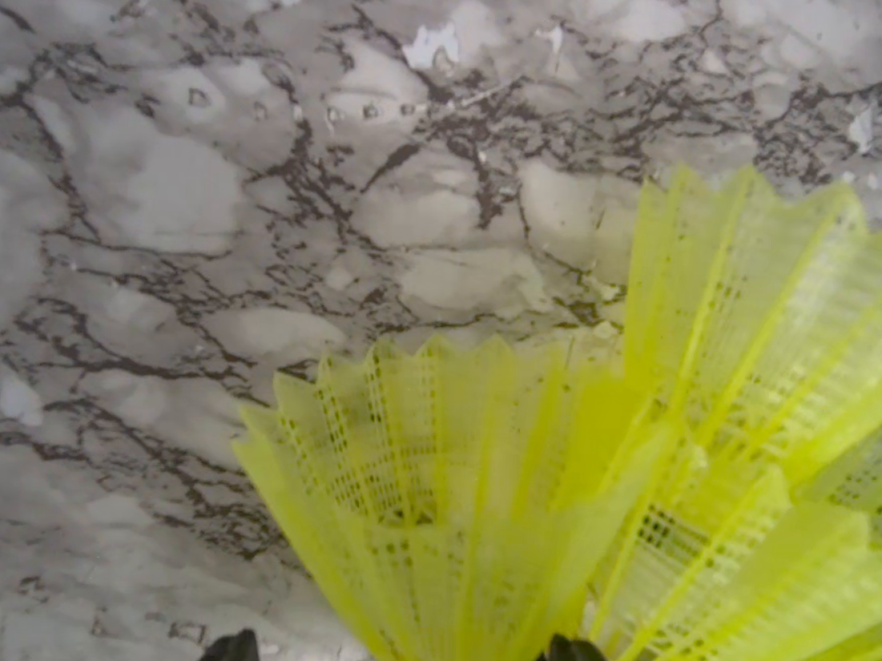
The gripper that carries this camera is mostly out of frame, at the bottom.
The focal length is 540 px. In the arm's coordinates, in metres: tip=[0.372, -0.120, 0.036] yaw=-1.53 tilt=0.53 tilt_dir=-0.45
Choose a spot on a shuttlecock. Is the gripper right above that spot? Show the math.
Shuttlecock: at (441, 477)
Spot straight below the gripper: (398, 659)
Error right in the image ~ 0.016 m
Error up in the image ~ 0.024 m
Image right, in the arm's axes = (cos(yaw), sin(yaw)) = (cos(-1.53), sin(-1.53)) = (0.041, -0.999)
Image up, in the arm's axes = (-sin(yaw), cos(yaw)) = (0.999, 0.041)
Move = error right * image right + error up * image up = 0.016 * (0.041, -0.999) + 0.024 * (0.999, 0.041) = (0.025, -0.015) m
Goal = tip + move = (0.372, -0.120) + (0.025, -0.015) = (0.397, -0.135) m
Length of the move = sqrt(0.025**2 + (-0.015)**2) = 0.029 m
Lined up (within 0.02 m)? 0.029 >= 0.02, so no
